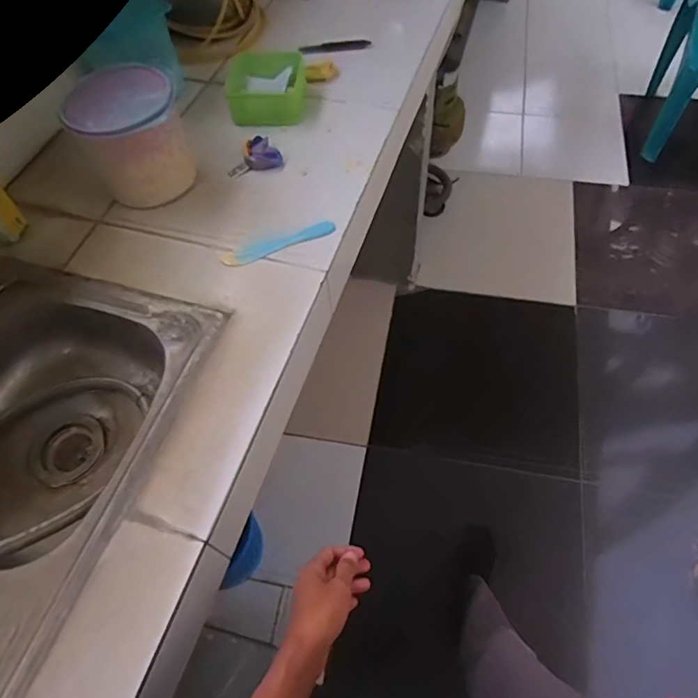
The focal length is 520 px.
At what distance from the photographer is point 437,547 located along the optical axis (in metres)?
1.522

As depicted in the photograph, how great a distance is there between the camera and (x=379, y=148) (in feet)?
2.954

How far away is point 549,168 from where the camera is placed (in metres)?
2.282

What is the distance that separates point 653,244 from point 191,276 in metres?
1.704

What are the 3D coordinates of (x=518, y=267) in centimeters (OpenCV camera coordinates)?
(66.0, -31.6, 200.7)

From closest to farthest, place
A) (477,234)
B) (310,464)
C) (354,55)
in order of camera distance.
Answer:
(354,55) → (310,464) → (477,234)

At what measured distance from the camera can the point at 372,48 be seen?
1.050m

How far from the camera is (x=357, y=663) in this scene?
4.200 feet

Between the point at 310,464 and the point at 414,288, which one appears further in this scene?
the point at 414,288

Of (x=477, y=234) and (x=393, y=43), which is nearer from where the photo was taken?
(x=393, y=43)

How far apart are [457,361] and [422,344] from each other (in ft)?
0.445

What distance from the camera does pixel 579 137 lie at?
86.14 inches

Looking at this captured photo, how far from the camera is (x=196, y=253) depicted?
2.593 feet

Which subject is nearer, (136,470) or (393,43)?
(136,470)

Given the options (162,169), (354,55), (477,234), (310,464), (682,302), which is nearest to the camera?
(162,169)

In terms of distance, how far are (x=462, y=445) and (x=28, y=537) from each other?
54.87 inches

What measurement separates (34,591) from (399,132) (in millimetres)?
918

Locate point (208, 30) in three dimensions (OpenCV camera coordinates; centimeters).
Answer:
(-29.0, -65.8, 106.4)

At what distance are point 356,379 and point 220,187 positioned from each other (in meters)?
0.877

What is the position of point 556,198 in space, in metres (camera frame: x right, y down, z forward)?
(0.794, -0.573, 1.968)

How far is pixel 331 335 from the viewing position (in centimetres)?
164.1

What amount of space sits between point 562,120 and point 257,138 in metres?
1.819

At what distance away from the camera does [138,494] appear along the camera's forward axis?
0.598 m
